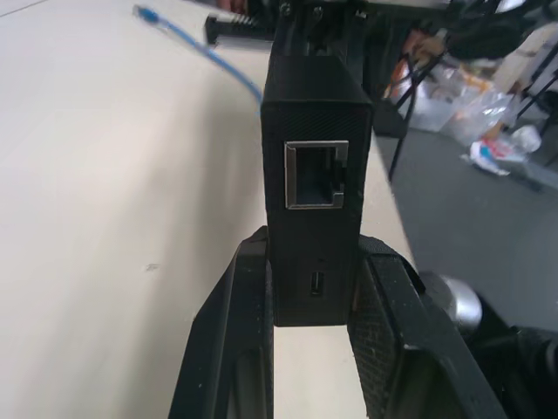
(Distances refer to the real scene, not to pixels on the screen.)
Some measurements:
<question>what is distance between pixel column 423, row 298 and pixel column 113, row 263
Tell me briefly.</question>
<answer>Looks like 15.8cm.</answer>
<question>How far back from the lens is pixel column 88, row 396? Tell me briefly.</question>
<answer>That's 13.2cm.</answer>
<question>How far from the camera would you say pixel column 353, row 325 is? Tell me briefly.</question>
<answer>Estimated at 8.4cm.</answer>
